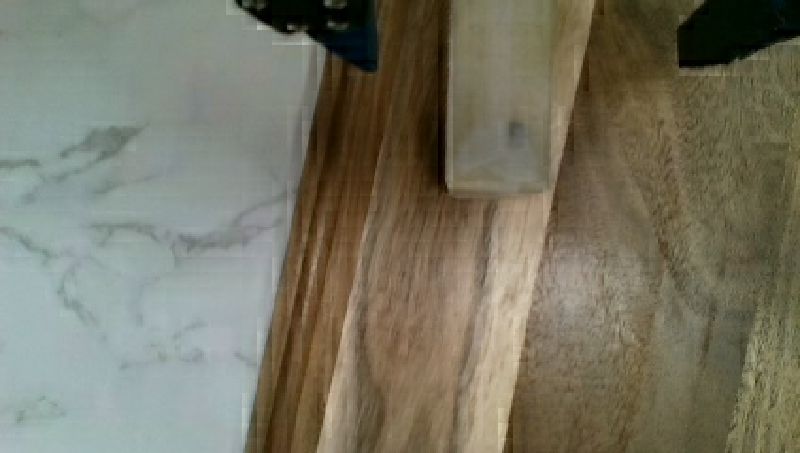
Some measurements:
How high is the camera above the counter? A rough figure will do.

It's 22cm up.

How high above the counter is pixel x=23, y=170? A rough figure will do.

Its height is 0cm.

